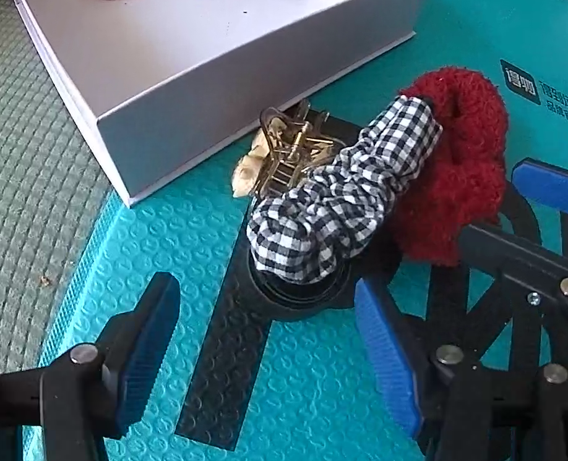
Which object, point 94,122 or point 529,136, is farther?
point 529,136

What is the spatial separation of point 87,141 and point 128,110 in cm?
6.3

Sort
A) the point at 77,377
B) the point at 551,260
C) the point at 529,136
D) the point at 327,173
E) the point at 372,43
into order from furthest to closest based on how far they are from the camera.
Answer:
the point at 529,136
the point at 372,43
the point at 327,173
the point at 551,260
the point at 77,377

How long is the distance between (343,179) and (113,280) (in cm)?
10.5

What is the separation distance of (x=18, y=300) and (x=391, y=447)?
0.597 feet

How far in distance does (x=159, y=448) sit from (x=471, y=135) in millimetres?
199

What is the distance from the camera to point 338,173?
0.140 m

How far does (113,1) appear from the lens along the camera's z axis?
215 mm

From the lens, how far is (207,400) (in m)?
0.143

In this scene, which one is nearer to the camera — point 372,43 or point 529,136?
point 372,43

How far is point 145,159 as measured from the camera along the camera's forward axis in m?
0.148

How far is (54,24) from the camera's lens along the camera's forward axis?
20.2cm

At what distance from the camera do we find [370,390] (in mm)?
156

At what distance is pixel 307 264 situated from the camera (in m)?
0.126

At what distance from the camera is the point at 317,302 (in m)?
0.142

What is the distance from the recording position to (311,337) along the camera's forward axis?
16.1 cm

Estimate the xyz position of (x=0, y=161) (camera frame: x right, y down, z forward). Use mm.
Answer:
(-156, -32, 165)

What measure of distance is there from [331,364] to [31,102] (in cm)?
21.7

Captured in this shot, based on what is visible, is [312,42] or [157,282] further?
[312,42]

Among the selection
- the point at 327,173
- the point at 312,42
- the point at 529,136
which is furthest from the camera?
the point at 529,136

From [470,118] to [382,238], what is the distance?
2.98 inches

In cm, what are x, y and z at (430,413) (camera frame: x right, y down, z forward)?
(3.1, 4.0, 7.0)

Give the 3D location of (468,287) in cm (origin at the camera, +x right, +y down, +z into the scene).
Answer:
(9.7, 3.2, 18.4)
